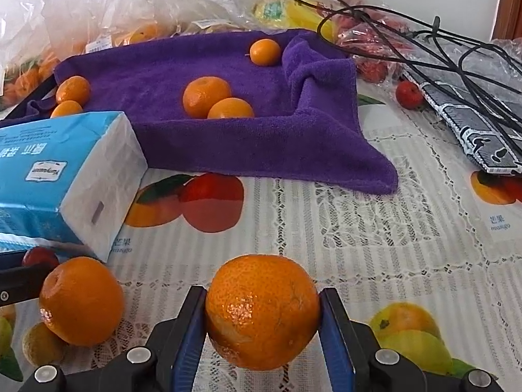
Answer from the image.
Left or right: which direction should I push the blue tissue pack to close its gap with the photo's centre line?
right

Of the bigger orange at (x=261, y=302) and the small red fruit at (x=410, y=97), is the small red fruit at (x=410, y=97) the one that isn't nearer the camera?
yes

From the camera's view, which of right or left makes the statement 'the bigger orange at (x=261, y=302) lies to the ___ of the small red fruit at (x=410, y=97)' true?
left

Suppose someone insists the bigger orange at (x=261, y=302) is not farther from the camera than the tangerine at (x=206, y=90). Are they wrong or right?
right

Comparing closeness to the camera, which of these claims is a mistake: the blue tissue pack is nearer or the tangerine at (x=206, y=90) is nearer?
the tangerine is nearer

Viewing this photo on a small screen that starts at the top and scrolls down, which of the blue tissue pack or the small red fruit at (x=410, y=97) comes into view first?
the small red fruit

